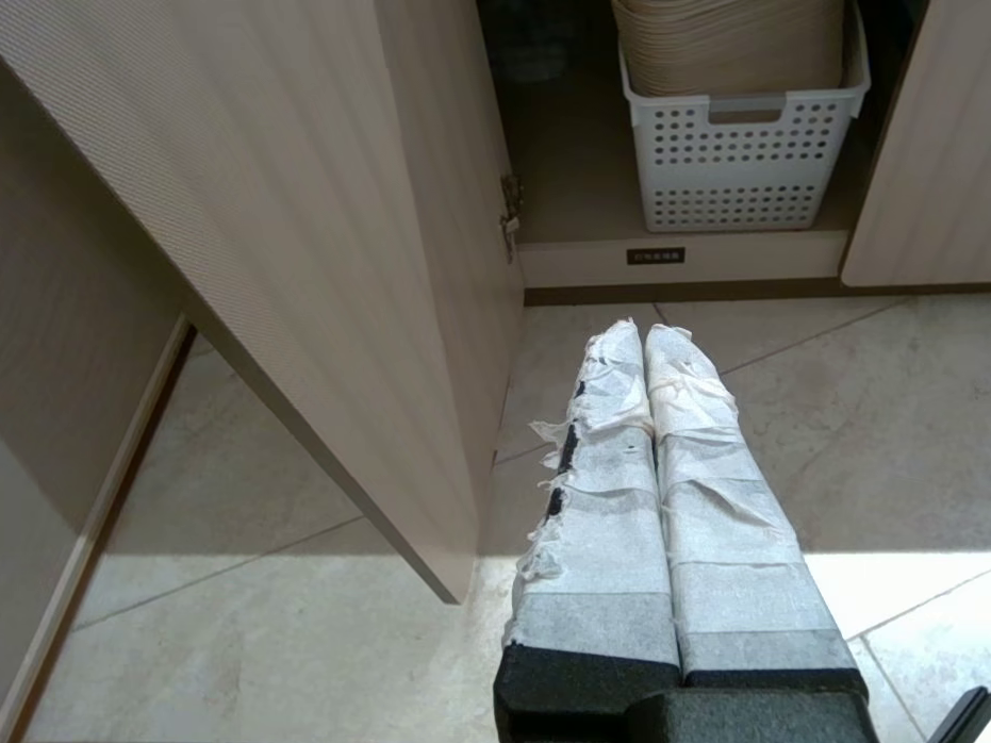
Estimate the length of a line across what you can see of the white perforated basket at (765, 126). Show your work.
Physical span ≈ 24.2 cm
Opposite edges: (635, 149), (858, 111)
Apparent span = √((858 − 635)² + (149 − 111)²) = 226 px
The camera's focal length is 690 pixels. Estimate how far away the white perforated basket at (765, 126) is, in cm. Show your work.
Depth = focal length × physical span ÷ apparent span = 690 × 24.2 ÷ 226 = 73.9 cm
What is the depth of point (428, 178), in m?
0.544
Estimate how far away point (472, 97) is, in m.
0.663
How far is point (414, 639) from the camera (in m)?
0.724
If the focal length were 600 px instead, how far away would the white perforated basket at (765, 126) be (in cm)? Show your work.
Depth = focal length × physical span ÷ apparent span = 600 × 24.2 ÷ 226 = 64.2 cm
